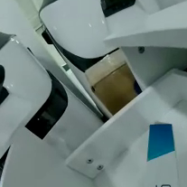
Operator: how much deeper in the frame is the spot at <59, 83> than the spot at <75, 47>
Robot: The gap is 0.116 m.
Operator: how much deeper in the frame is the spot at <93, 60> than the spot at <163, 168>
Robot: The gap is 0.559 m.
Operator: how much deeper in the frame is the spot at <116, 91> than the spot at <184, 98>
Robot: The gap is 0.129 m.
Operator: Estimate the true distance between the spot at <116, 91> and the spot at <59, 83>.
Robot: It's about 0.448 m.
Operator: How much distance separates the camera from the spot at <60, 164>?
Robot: Its depth is about 0.262 m.
